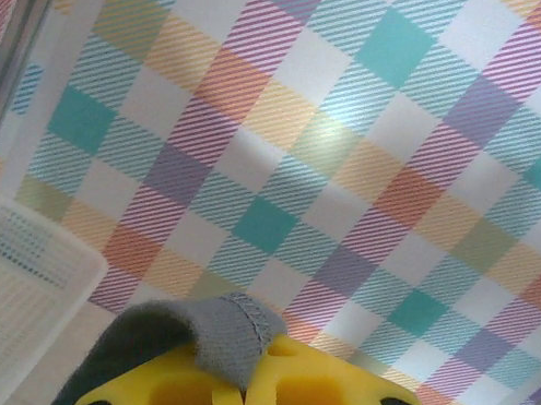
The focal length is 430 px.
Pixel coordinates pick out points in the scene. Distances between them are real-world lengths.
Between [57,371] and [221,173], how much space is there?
395 millimetres

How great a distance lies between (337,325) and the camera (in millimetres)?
848

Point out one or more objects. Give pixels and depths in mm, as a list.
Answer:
- stitched hem (225,337): 78 mm

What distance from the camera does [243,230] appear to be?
0.75 metres

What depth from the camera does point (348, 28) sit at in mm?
621

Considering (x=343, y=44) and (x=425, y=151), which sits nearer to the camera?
(x=343, y=44)

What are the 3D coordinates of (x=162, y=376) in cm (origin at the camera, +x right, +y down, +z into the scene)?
(-1.8, 2.9, 7.0)

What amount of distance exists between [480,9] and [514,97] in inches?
5.82

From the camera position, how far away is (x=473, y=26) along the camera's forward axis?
2.064 ft

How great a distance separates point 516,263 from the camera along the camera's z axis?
0.81 m

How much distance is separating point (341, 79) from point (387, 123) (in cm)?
10.4

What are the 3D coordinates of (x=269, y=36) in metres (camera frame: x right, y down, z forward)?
(-0.002, -0.242, 0.620)

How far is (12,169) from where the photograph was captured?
0.69 metres

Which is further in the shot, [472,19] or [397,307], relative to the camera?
[397,307]

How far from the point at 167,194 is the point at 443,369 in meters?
0.66

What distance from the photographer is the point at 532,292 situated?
83.4cm

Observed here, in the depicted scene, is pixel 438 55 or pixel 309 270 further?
pixel 309 270

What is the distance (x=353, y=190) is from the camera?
73.0cm
